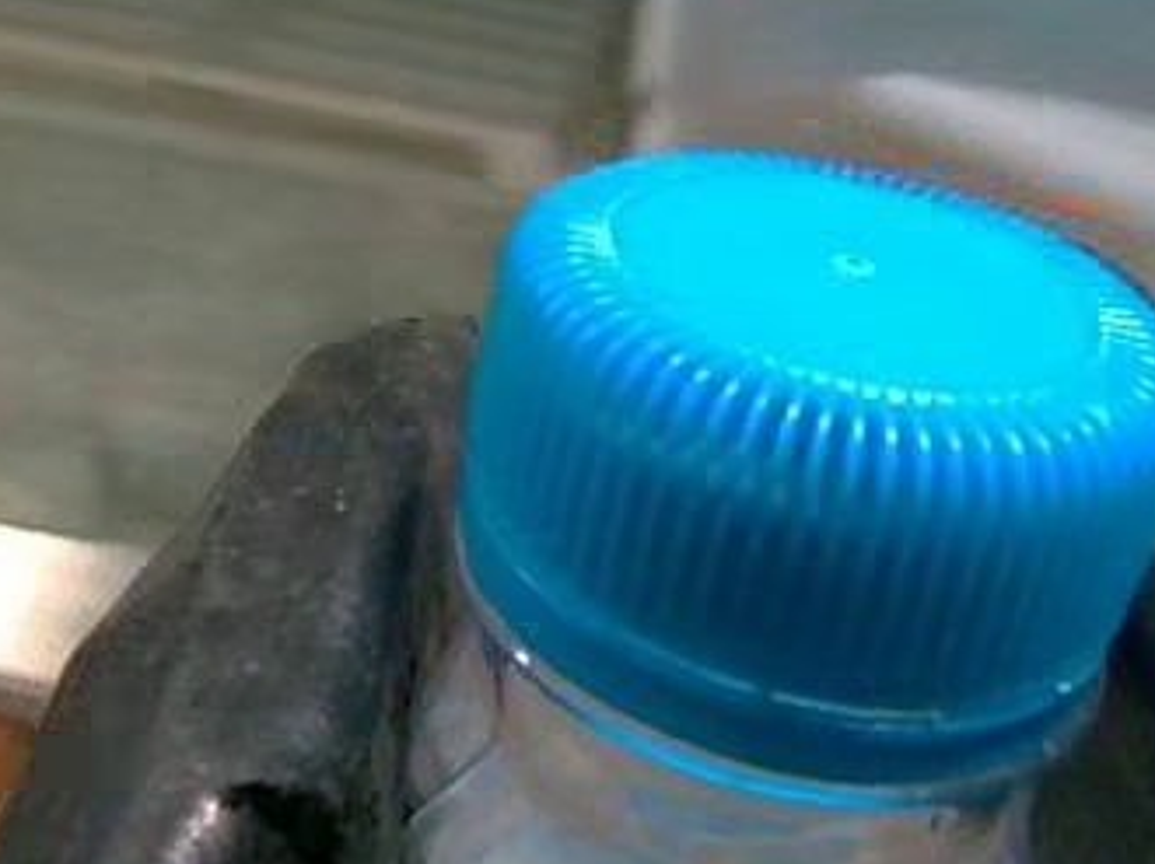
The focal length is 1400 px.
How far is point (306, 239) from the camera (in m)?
0.566
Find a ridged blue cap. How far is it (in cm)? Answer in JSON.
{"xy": [824, 452], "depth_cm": 5.6}
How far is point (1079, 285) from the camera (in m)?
0.070
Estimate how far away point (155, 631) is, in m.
0.063
